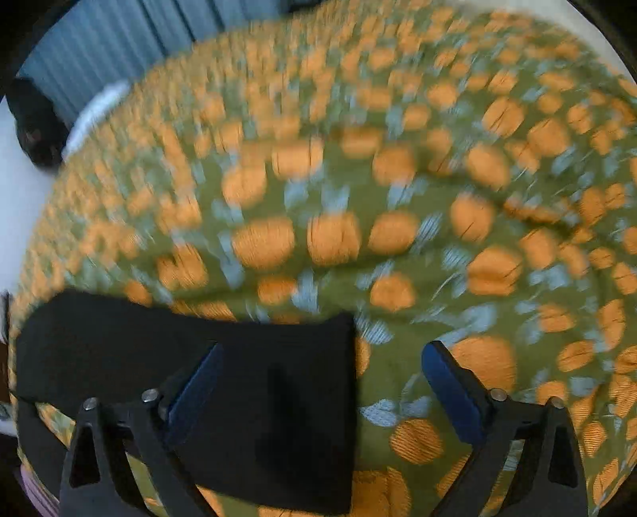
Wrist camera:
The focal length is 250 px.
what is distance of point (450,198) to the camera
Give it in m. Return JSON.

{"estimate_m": 0.149}

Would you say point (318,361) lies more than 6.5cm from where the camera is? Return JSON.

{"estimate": true}

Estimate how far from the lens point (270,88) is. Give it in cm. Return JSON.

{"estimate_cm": 29.1}

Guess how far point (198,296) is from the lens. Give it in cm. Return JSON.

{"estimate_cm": 16.3}

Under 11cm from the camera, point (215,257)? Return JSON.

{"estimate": false}

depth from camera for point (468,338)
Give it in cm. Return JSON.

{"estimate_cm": 11.6}

